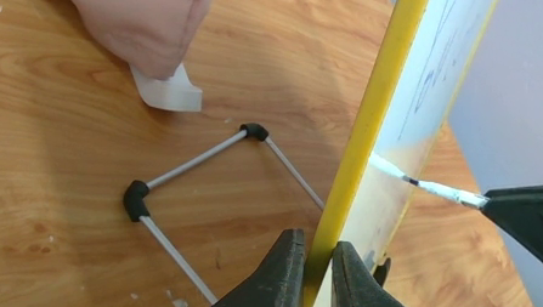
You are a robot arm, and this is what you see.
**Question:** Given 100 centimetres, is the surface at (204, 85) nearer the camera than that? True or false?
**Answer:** true

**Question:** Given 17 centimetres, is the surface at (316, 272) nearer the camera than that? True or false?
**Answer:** true

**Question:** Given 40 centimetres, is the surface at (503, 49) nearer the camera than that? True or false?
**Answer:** false

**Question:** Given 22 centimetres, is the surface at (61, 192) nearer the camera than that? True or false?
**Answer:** false

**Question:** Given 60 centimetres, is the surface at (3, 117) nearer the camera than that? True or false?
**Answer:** true

